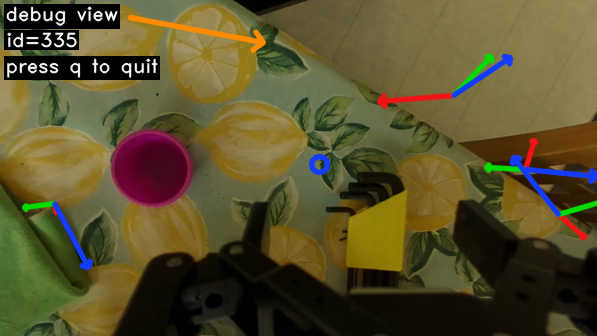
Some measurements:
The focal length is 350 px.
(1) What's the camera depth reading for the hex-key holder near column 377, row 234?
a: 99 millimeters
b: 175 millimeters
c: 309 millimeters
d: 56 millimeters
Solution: c: 309 millimeters
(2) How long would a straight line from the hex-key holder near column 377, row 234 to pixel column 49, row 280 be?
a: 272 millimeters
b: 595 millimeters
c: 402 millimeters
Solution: a: 272 millimeters
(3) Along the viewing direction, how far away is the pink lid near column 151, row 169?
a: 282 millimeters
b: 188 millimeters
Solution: a: 282 millimeters
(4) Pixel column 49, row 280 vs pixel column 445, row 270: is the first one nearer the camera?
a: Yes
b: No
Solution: a: Yes
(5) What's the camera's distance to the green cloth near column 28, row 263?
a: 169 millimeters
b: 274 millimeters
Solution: b: 274 millimeters
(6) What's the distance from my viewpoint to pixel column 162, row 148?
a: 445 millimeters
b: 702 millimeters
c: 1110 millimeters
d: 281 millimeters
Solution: d: 281 millimeters
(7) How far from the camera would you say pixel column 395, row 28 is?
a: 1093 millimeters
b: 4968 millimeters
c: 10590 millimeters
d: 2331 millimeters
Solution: a: 1093 millimeters
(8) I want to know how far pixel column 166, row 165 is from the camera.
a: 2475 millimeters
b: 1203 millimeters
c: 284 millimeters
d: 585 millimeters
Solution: c: 284 millimeters
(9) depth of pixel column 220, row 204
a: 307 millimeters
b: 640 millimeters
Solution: a: 307 millimeters
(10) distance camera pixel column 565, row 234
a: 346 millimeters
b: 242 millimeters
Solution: a: 346 millimeters
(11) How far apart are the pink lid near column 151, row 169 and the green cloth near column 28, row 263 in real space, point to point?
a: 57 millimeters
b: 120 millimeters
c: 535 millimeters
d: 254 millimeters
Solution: b: 120 millimeters
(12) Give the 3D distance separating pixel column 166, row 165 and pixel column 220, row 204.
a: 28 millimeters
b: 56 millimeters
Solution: b: 56 millimeters
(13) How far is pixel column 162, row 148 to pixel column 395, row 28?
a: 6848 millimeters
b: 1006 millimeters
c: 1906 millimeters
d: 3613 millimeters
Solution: b: 1006 millimeters
